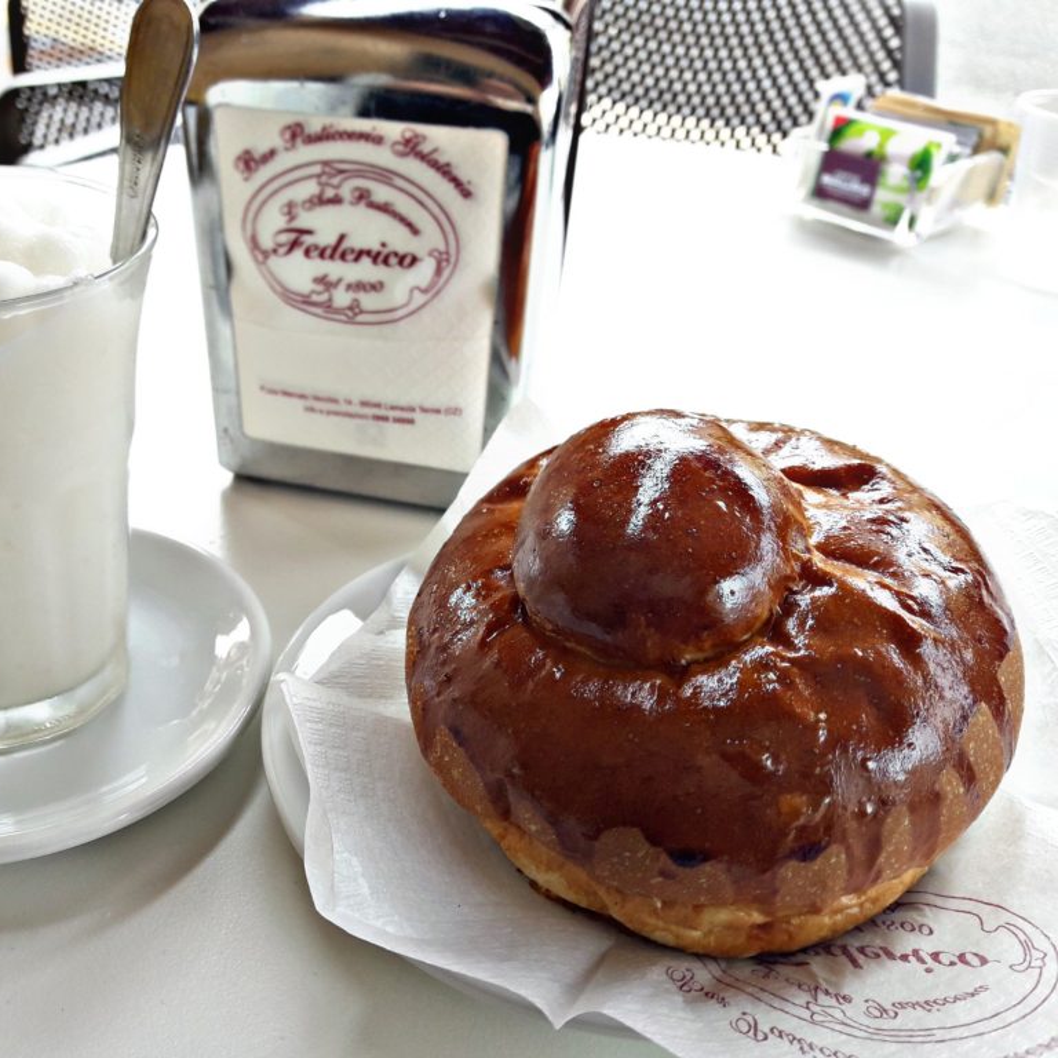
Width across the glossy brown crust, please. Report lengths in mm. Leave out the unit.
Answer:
110
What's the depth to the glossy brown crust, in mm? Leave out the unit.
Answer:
355
